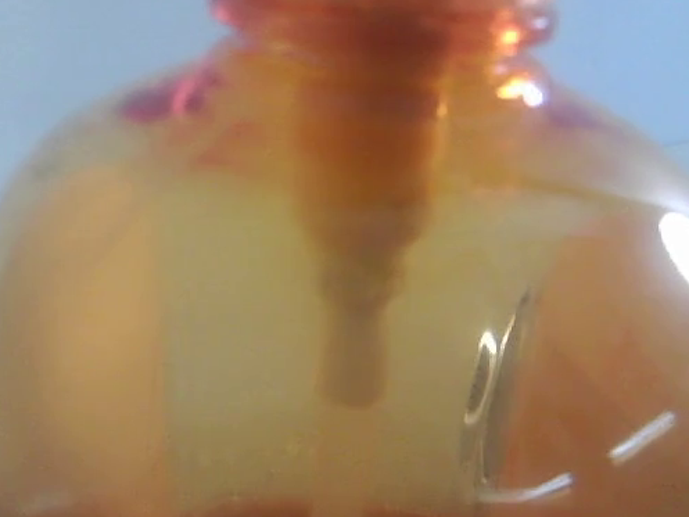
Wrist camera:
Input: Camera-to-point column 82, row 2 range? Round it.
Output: 34 centimeters
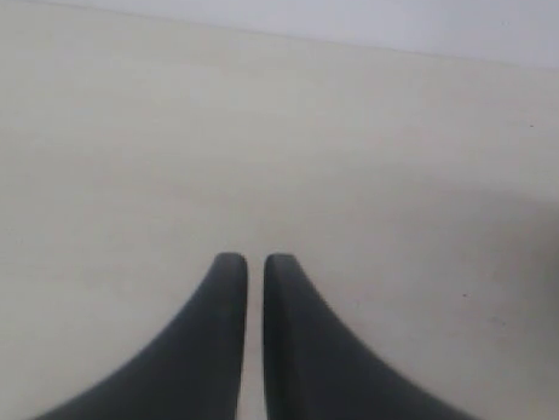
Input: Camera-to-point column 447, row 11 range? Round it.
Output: 60 centimeters
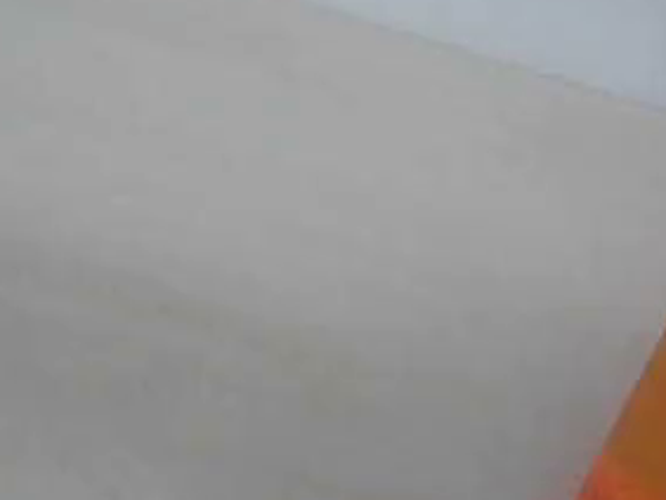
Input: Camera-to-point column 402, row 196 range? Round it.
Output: 49 centimeters
